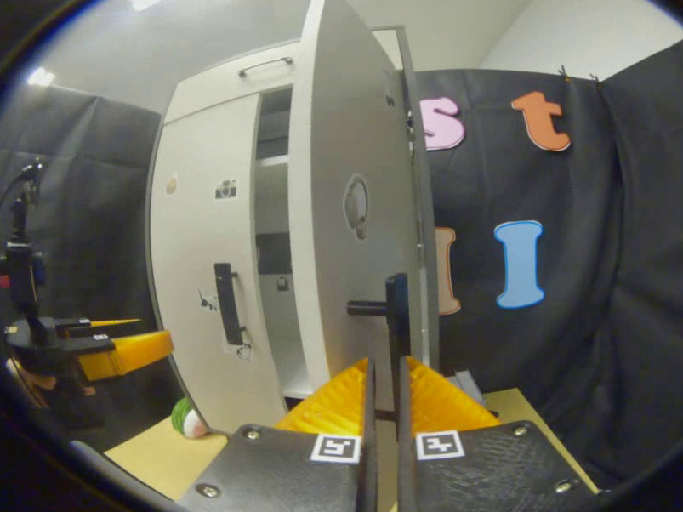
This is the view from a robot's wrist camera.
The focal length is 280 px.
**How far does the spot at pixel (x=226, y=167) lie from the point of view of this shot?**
~312 mm

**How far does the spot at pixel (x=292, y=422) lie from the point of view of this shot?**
~84 mm

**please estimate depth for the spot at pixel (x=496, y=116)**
~534 mm

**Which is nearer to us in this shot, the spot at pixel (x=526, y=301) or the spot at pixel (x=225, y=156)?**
the spot at pixel (x=225, y=156)

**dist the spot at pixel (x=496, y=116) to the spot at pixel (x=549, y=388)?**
~877 mm

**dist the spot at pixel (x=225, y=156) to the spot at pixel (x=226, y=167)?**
~19 mm

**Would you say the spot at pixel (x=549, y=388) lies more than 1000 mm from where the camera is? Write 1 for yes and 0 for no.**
0

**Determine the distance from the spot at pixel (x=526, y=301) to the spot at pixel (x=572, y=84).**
~723 mm

